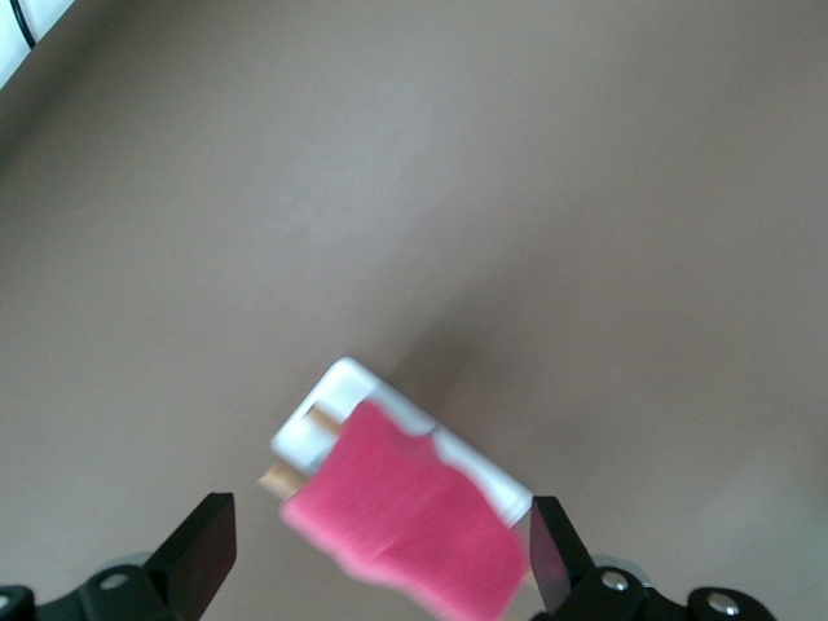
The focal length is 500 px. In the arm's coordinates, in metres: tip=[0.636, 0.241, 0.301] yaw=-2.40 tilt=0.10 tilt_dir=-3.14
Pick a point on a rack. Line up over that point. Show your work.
Rack: at (339, 390)
Spot straight below the gripper: (383, 334)
Offset right in the picture ≈ -0.042 m
Offset up in the picture ≈ -0.050 m
Picture right, in the arm's axes = (cos(yaw), sin(yaw)) = (cos(-2.40), sin(-2.40)) = (-0.737, -0.675)
Picture up, in the arm's axes = (-sin(yaw), cos(yaw)) = (0.675, -0.737)
Move = offset right · picture right + offset up · picture up = -0.042 · (-0.737, -0.675) + (-0.050) · (0.675, -0.737) = (-0.003, 0.065) m
Goal = tip + move = (0.636, 0.241) + (-0.003, 0.065) = (0.633, 0.306) m
Length of the move = √((-0.003)² + 0.065²) = 0.065 m
Lined up before the move (within 0.02 m)? 0.065 ≥ 0.02, so no
